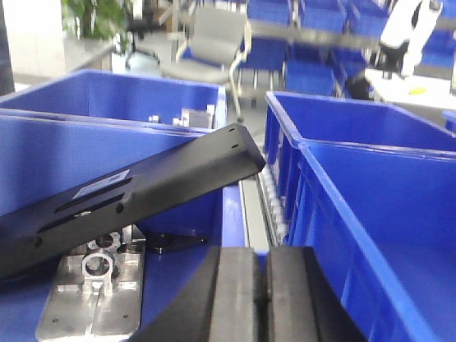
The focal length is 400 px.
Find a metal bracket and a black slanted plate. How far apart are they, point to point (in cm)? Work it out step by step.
Metal bracket: pixel (90, 298), depth ≈ 44.5 cm
Black slanted plate: pixel (139, 187), depth ≈ 42.5 cm
Offset across the image ≈ 13.5 cm
Depth offset = 44.5 - 42.5 = 2.0 cm
Total distance = √(offset across the image² + depth offset²) = √(13.5² + 2.0²) = 13.6 cm
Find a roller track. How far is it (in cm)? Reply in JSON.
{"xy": [276, 204], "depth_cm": 78.9}
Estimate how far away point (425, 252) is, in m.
0.68
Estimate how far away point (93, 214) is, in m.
0.42
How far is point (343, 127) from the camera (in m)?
1.02
